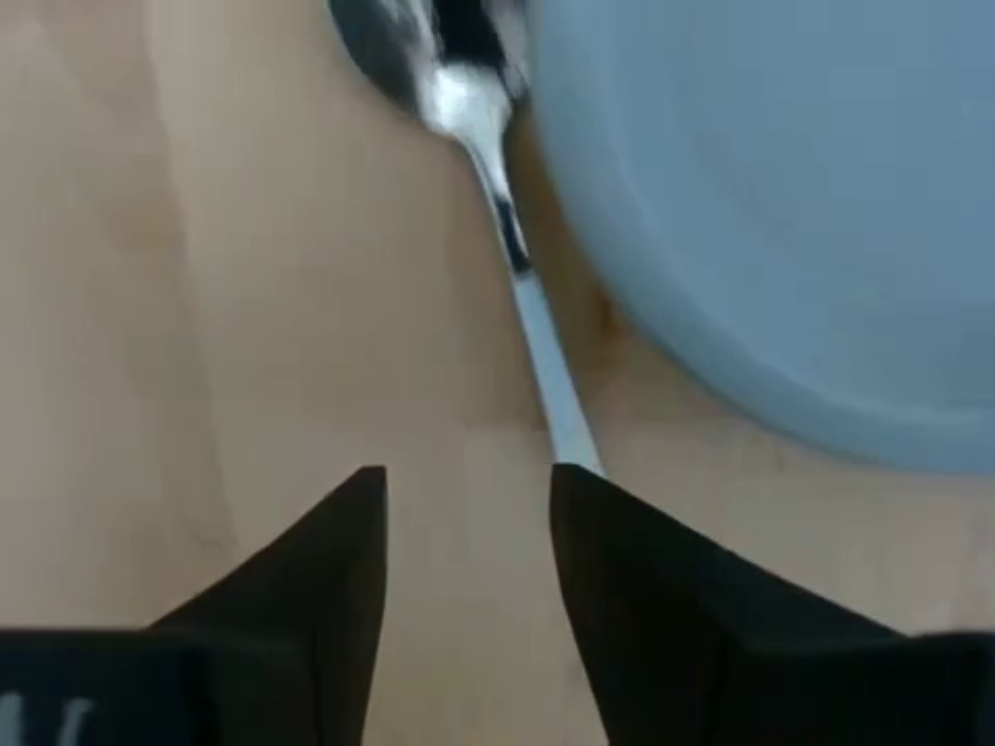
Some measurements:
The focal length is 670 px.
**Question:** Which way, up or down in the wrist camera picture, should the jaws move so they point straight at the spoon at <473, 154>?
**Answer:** up

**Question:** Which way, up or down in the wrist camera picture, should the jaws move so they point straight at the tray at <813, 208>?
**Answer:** up

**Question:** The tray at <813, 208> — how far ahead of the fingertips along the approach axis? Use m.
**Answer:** 0.018m

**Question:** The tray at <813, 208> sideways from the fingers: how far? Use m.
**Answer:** right 0.058m

